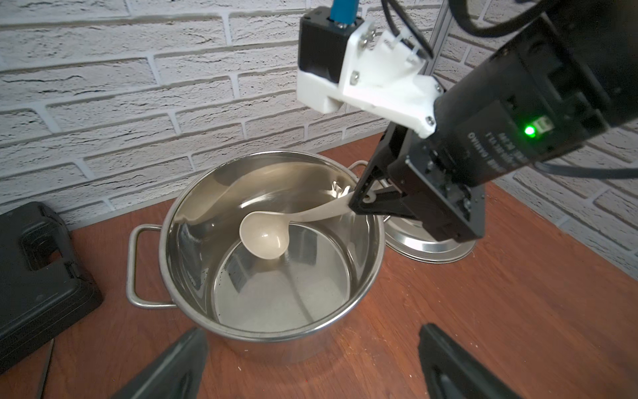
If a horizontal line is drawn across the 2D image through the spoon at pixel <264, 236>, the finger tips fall below it.
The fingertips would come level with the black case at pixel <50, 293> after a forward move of 15.8 cm.
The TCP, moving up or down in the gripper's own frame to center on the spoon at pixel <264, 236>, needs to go 12.2 cm down.
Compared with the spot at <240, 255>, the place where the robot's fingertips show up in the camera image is lower.
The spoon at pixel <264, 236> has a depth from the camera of 37.0 cm.
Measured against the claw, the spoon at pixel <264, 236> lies left.
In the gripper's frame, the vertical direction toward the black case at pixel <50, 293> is down.
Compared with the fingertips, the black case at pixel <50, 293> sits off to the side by 36.0 cm left.
